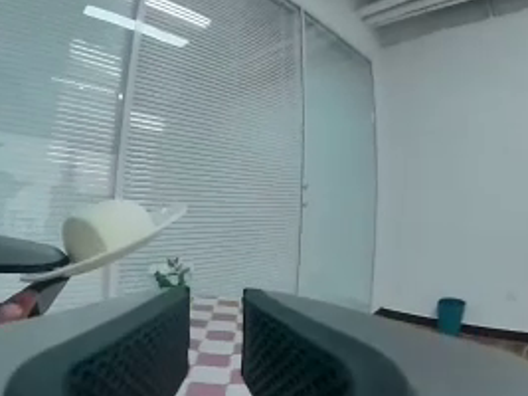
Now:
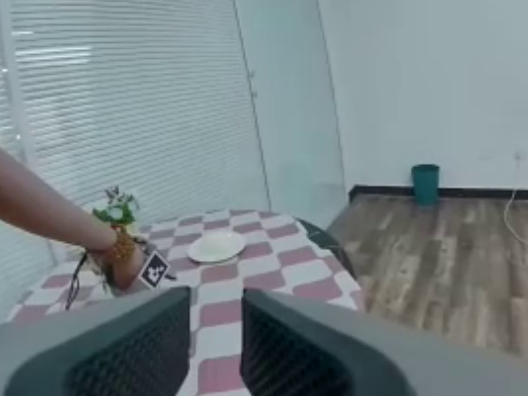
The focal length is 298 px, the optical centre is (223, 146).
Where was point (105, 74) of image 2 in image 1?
[190, 163]
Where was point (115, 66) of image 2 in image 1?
[199, 158]
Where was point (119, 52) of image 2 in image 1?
[205, 148]
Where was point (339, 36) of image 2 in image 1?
[390, 163]
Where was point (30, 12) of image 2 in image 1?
[147, 100]
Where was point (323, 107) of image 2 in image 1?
[363, 227]
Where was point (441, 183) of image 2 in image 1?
[465, 319]
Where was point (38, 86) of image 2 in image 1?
[138, 159]
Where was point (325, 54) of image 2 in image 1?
[374, 177]
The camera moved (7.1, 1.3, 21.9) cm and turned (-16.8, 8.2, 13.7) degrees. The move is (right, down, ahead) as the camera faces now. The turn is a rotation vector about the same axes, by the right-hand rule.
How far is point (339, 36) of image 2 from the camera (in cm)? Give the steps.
Same point in image 1: (390, 163)
Lens distortion: too large to triangulate
Depth by eye ~ 238.4 cm
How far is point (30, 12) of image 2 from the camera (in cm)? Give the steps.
Same point in image 1: (147, 100)
Lens distortion: too large to triangulate
Depth by eye ~ 79.9 cm
